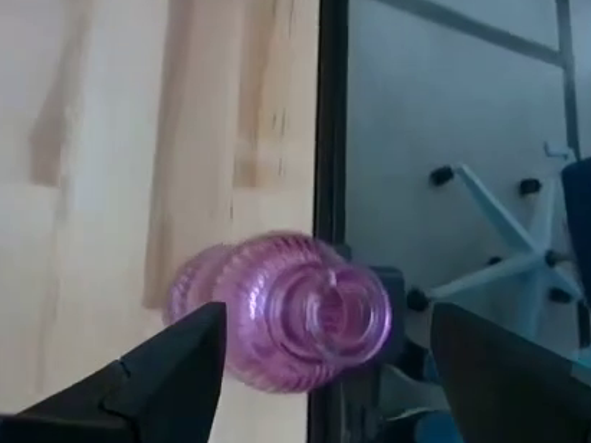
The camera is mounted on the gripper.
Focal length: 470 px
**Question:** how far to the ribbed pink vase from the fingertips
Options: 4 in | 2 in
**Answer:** 2 in

